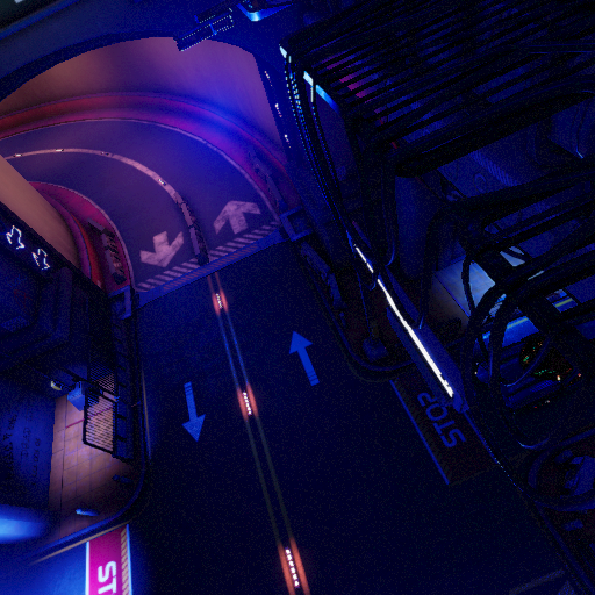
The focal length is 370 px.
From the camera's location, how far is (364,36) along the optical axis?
3.64m

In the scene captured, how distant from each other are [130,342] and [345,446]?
1252 centimetres

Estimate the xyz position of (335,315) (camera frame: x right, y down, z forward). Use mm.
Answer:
(1718, 875, 17122)

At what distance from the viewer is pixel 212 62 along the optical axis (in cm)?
2543

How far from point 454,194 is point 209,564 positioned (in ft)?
53.9

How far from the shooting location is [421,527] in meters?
11.8

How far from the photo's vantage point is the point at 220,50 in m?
23.3

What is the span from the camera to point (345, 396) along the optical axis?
1495 centimetres

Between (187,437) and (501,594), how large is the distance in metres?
12.1

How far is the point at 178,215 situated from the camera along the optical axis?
25262 millimetres

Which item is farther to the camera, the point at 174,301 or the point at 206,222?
the point at 206,222

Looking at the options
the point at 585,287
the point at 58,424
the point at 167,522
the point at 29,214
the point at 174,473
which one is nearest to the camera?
the point at 585,287

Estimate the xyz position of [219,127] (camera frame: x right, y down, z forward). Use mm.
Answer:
(-6350, -13602, 30526)

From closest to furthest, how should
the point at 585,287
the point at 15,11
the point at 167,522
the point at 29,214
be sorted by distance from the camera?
the point at 585,287 < the point at 15,11 < the point at 167,522 < the point at 29,214

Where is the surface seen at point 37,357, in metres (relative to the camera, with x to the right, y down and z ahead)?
(-11.55, 2.69, 16.10)

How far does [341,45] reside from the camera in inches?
145

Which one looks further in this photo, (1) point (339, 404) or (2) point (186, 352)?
(2) point (186, 352)

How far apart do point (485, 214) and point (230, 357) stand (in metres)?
16.3

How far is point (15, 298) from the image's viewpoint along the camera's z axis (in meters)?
14.8

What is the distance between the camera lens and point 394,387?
1467 centimetres

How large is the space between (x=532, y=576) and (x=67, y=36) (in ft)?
62.9

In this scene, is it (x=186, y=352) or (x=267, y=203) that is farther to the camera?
(x=267, y=203)

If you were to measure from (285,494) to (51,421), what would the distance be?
40.6ft
